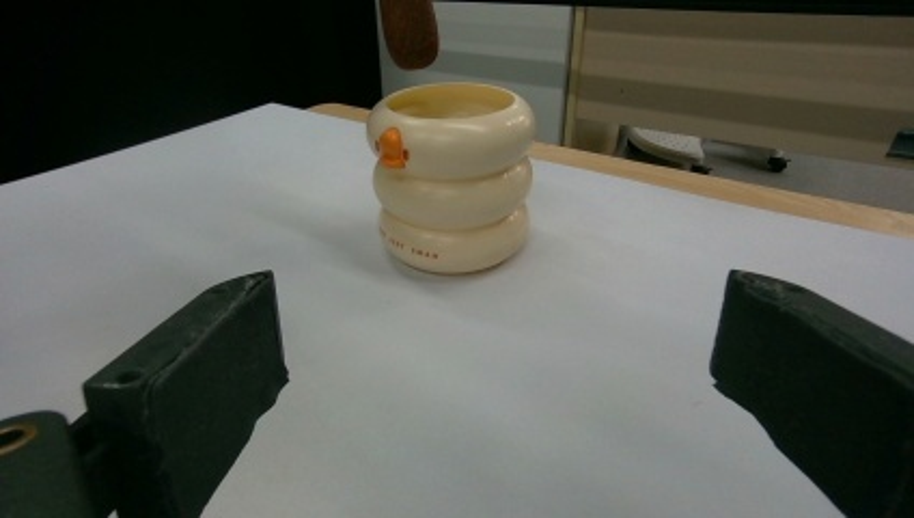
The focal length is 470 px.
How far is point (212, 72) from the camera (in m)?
1.071
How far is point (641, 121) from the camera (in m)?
1.395
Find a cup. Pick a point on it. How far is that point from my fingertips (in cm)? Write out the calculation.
Where the fingertips would meet: at (493, 286), depth ≈ 11.2 cm
Cup: at (449, 130), depth ≈ 24.8 cm
Forward = object depth − fingertip depth = 24.8 − 11.2 = 13.6 cm
Right of the fingertips ≈ -1.2 cm
Down from the fingertips ≈ -7.4 cm
Distance = √(forward² + right² + down²) = √(13.6² + (-1.2)² + (-7.4)²) = 15.5 cm
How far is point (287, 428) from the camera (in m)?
0.209
